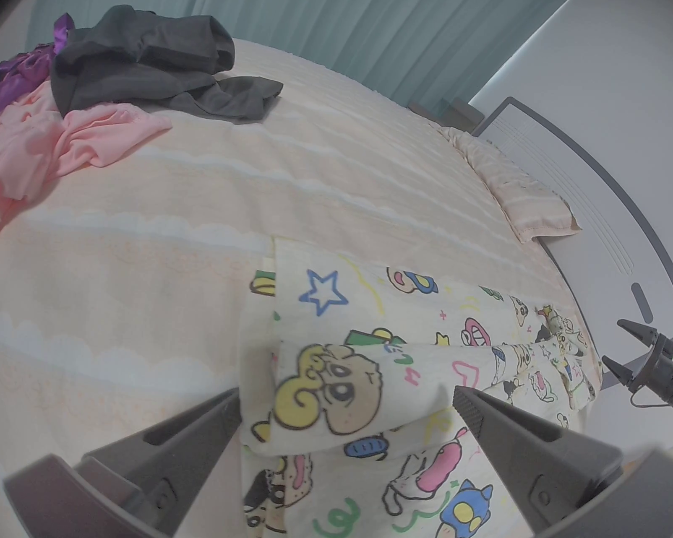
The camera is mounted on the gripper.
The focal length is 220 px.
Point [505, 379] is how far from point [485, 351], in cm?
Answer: about 4.3 cm
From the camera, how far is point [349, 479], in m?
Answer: about 0.067 m
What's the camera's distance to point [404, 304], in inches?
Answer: about 5.4 in
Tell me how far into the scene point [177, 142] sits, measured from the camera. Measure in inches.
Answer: about 5.8 in
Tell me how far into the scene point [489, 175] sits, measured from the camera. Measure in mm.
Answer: about 634 mm
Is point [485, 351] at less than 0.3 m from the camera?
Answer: yes
